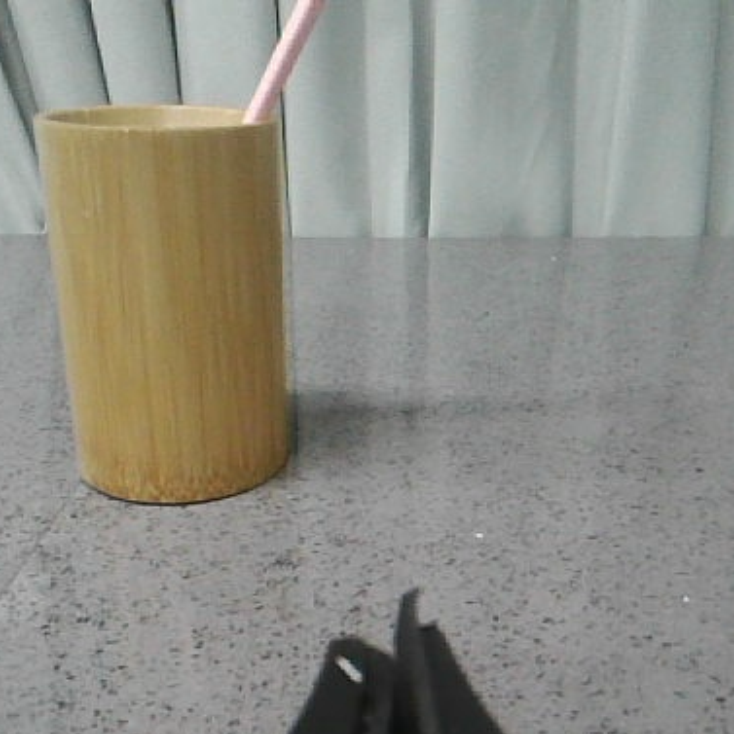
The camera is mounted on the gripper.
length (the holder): 0.15 m.
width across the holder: 0.08 m.
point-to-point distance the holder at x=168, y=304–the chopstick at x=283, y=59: 0.09 m.
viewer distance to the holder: 0.32 m.
